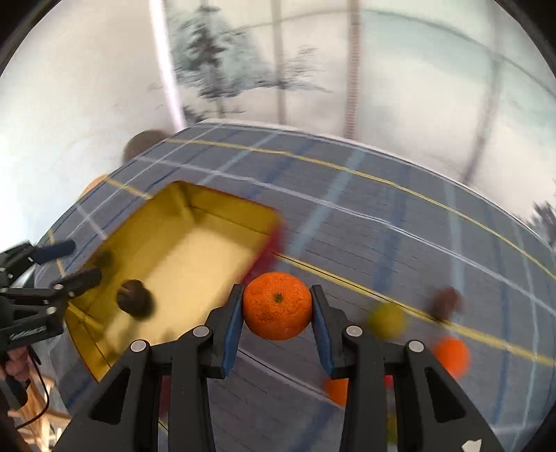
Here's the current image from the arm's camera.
Carrying the dark brown fruit at x=134, y=298 to the orange fruit at x=277, y=298 means a horizontal move to the right in the frame.
toward the orange fruit at x=277, y=298, the camera-relative depth direction for the dark brown fruit at x=134, y=298: closer
